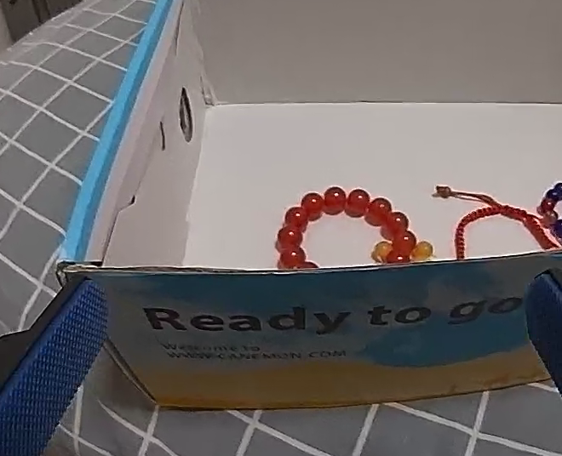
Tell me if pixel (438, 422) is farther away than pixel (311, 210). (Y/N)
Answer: N
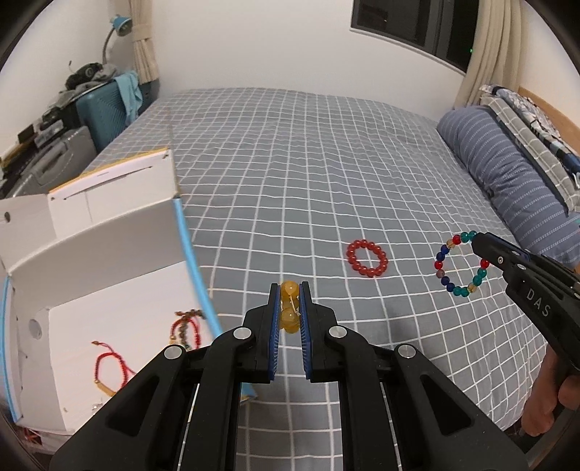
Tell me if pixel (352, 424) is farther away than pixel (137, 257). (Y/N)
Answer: N
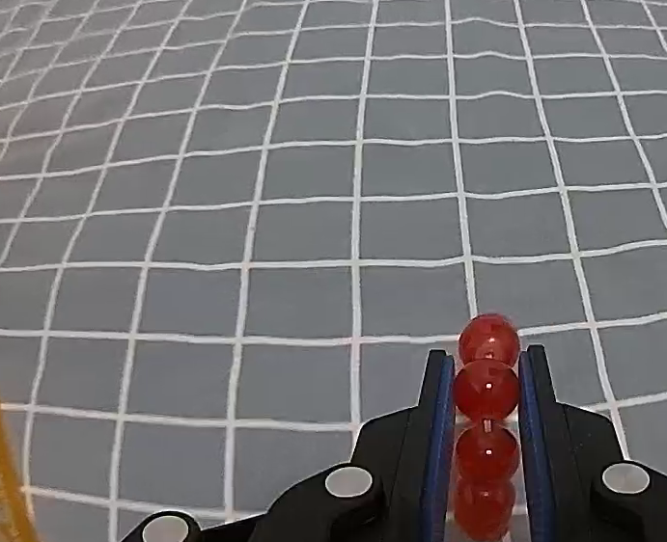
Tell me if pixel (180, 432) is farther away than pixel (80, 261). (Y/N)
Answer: N
